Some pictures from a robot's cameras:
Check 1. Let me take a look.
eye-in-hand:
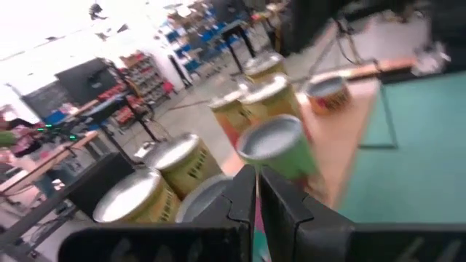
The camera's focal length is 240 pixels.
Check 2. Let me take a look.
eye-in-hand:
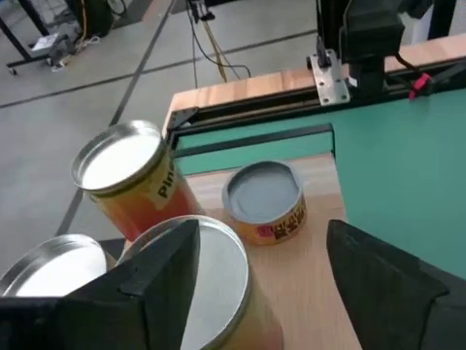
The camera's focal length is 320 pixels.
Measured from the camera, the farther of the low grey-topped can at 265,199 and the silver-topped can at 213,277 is the low grey-topped can.
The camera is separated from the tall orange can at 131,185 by 0.20 meters.
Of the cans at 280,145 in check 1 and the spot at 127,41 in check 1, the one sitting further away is the spot at 127,41 in check 1.
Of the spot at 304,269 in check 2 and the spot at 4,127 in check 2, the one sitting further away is the spot at 4,127 in check 2.
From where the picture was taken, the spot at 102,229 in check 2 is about 1.69 meters away.
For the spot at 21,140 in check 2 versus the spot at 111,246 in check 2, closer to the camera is the spot at 111,246 in check 2.
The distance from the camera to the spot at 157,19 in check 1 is 5.13 meters.
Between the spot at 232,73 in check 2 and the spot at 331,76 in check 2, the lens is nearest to the spot at 331,76 in check 2.
